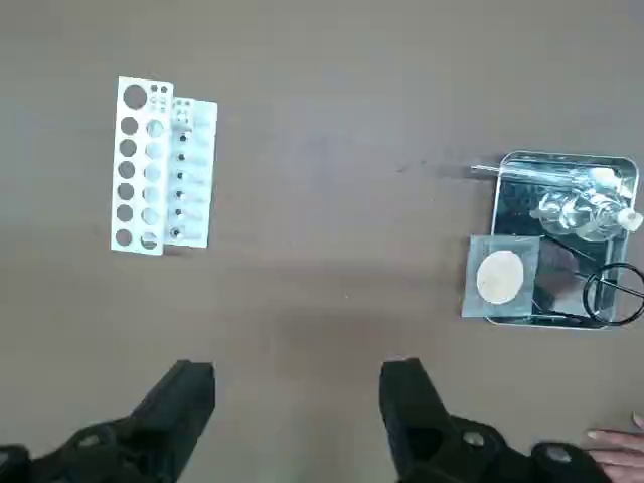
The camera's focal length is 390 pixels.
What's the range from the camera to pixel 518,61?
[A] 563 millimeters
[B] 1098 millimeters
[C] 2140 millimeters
[A] 563 millimeters

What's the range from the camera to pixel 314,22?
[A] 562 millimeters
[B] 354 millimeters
[A] 562 millimeters

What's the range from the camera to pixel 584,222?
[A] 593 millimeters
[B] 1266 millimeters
[A] 593 millimeters

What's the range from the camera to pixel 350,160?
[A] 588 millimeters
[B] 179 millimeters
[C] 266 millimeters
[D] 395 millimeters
[A] 588 millimeters

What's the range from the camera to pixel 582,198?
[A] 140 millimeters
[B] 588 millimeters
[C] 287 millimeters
[B] 588 millimeters

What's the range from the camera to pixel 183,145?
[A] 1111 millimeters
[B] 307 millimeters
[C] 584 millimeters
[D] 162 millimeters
[C] 584 millimeters

